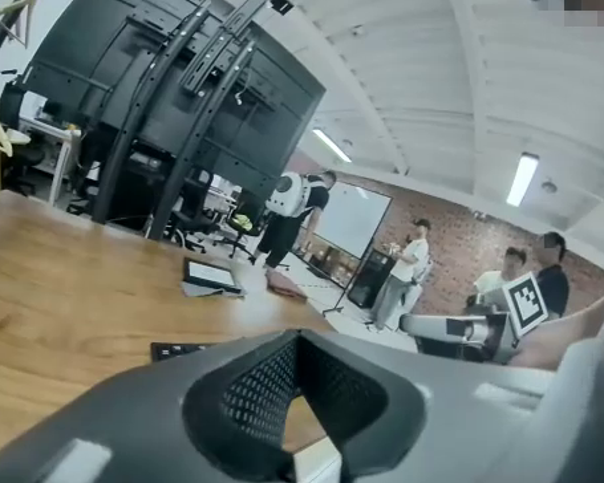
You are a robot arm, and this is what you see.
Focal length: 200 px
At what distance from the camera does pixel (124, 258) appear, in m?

0.371

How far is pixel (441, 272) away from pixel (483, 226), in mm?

1112

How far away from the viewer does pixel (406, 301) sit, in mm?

2848

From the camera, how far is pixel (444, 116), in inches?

75.6

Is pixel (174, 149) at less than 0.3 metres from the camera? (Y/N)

N.

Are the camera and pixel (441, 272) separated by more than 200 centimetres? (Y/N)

Y.

